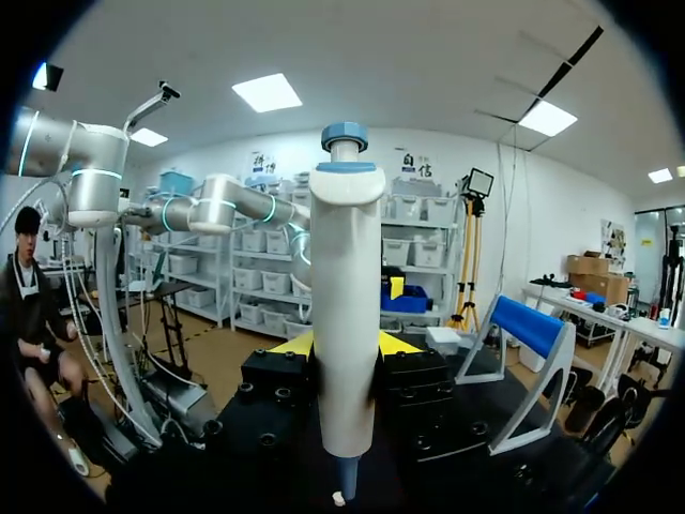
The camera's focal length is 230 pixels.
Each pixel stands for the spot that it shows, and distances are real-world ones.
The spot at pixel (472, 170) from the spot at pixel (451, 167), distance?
Roughly 0.95 m.
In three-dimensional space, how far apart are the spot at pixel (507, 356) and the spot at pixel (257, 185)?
Roughly 3.76 m.
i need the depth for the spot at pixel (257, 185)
Roughly 2.75 m.
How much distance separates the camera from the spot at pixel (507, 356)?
Roughly 1.88 m.
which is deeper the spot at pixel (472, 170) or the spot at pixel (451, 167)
The spot at pixel (451, 167).
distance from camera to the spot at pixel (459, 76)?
Roughly 1.35 m.
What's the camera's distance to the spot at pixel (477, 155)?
Roughly 2.35 m.
